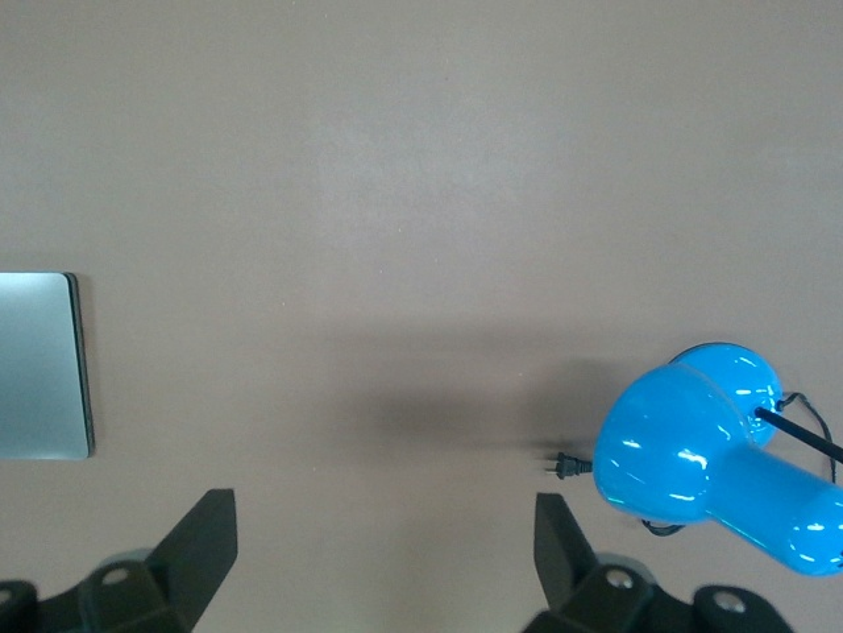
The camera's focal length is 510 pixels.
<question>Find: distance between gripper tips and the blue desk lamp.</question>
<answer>around 23.6 centimetres</answer>
